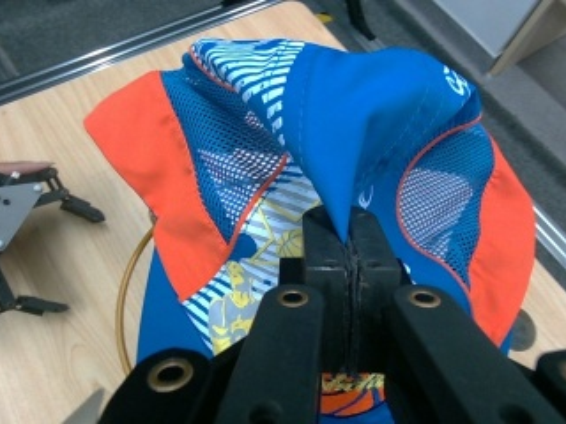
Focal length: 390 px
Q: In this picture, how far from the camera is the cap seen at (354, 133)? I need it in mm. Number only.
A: 99
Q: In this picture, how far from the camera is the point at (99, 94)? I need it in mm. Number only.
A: 496
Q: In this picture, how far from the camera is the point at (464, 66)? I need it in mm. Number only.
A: 1426
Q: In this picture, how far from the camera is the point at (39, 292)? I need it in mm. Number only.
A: 392
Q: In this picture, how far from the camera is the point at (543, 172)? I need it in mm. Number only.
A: 1250
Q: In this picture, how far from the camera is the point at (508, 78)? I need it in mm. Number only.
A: 1415
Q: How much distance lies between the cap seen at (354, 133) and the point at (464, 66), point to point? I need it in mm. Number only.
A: 1584
